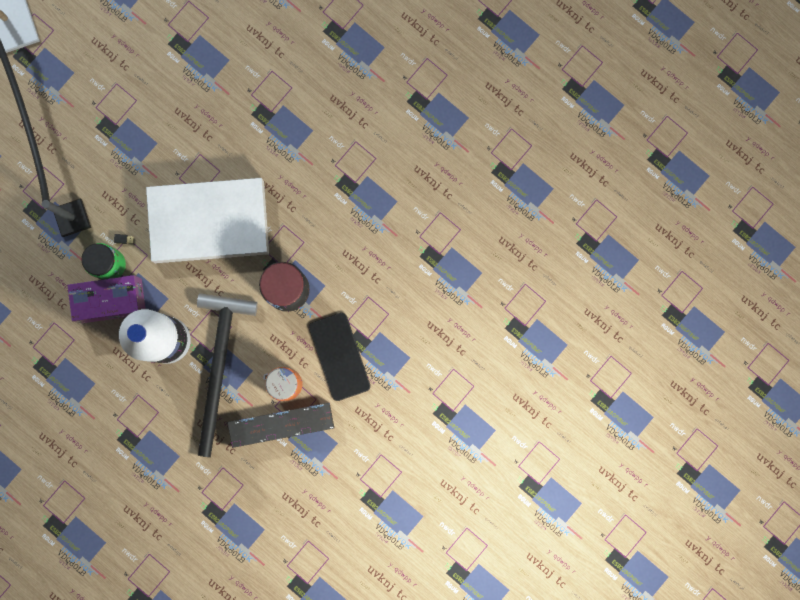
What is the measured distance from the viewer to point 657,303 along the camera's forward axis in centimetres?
265.2

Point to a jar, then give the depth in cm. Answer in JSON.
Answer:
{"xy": [283, 384], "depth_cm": 252.9}

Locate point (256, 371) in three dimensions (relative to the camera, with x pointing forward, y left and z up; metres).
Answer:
(2.645, 0.269, -0.134)

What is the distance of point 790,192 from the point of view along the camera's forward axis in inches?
104.93

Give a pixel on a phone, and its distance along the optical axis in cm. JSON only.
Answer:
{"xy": [339, 356], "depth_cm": 263.8}

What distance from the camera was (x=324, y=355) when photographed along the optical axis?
2639 mm

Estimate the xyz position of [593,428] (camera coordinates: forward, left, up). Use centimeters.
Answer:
(263.6, -36.2, -24.0)

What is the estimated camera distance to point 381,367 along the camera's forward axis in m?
2.645

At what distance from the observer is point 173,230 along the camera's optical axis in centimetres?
261.9

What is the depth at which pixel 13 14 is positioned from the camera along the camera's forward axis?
105.38 inches

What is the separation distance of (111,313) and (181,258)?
16.4cm

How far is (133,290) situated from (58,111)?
1.282 ft

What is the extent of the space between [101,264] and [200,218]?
203mm

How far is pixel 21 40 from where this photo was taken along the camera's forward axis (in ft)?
8.770

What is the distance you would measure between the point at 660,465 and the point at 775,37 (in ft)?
2.762

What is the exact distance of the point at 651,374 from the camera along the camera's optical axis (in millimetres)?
2643
